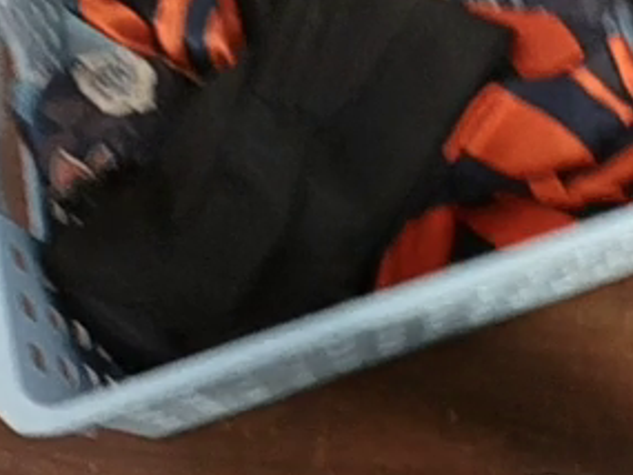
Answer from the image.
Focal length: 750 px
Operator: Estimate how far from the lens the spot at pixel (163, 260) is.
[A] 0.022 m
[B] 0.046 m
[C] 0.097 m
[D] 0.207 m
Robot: D
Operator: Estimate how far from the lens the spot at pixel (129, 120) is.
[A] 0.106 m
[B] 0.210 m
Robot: B
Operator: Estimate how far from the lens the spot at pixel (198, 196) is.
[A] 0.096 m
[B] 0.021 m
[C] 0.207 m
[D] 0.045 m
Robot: C
